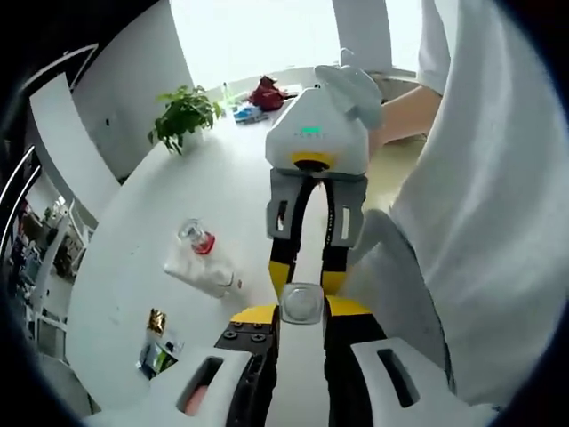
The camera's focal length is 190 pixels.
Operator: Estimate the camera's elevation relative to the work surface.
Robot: approx. 350 mm
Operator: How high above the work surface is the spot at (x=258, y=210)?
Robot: approx. 0 mm
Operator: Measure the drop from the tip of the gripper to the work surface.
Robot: approx. 224 mm
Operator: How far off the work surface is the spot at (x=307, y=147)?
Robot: approx. 293 mm
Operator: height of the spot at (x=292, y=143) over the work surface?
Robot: approx. 296 mm
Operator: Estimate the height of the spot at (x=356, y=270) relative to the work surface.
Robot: approx. 33 mm
